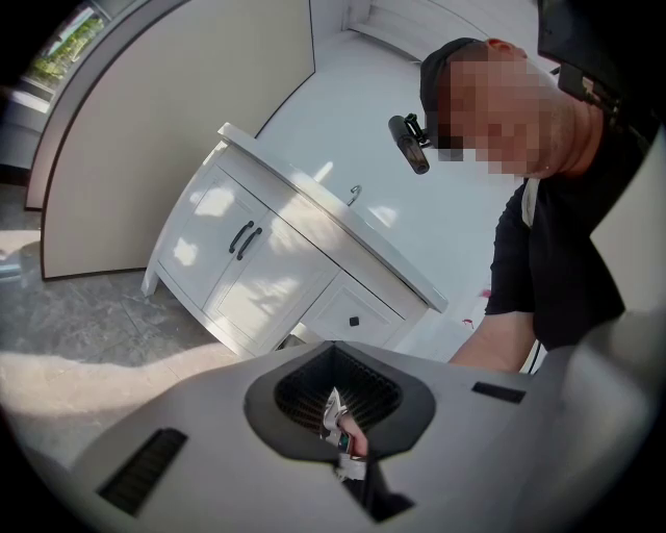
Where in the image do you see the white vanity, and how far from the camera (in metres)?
[312, 225], 0.478 metres

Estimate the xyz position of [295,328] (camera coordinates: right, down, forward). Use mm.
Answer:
(-132, 213, 503)

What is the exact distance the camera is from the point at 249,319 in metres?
0.491

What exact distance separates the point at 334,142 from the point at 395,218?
654 mm

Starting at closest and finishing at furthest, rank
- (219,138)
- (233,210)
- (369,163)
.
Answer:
(233,210)
(219,138)
(369,163)

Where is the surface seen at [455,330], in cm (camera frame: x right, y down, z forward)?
(76.0, 41.1, 80.9)

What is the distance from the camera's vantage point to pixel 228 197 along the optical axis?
0.450 metres

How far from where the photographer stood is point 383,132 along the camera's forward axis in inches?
35.60

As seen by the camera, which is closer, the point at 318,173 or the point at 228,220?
the point at 228,220

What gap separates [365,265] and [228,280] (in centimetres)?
46.3

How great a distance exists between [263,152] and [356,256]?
0.447 m

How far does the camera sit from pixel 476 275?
1026 mm

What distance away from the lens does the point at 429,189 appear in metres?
0.955

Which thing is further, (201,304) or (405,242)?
(405,242)

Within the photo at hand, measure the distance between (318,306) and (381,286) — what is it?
0.706 feet

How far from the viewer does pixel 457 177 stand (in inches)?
37.73

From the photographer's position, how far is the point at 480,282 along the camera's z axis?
3.395 feet

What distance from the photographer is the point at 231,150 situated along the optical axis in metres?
0.431
